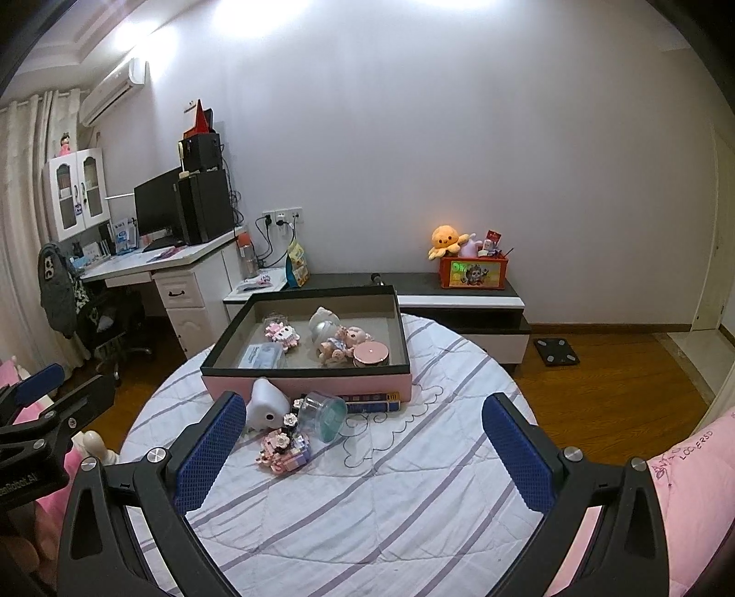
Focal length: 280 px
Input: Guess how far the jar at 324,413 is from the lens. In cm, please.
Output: 28.4 centimetres
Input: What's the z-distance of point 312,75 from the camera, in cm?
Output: 106.6 centimetres
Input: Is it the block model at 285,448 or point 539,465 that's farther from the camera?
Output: the block model at 285,448
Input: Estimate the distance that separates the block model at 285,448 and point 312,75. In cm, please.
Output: 160.9 centimetres
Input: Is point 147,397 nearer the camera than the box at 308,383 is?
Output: no
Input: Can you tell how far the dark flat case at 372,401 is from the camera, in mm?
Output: 333 millimetres
